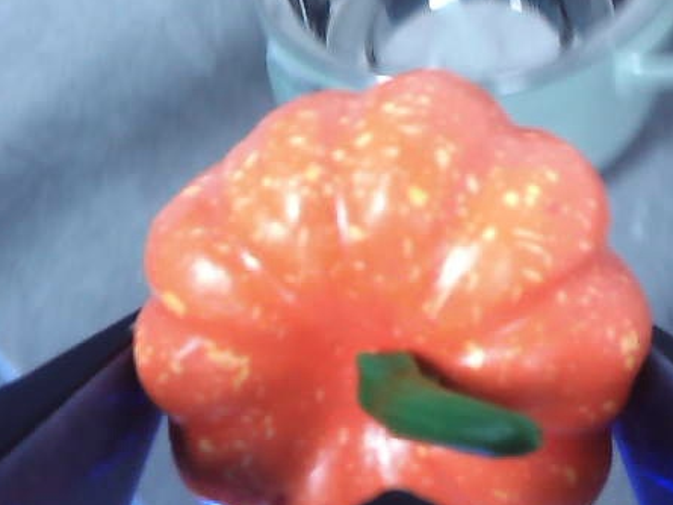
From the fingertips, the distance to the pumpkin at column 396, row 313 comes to 5.1 cm.
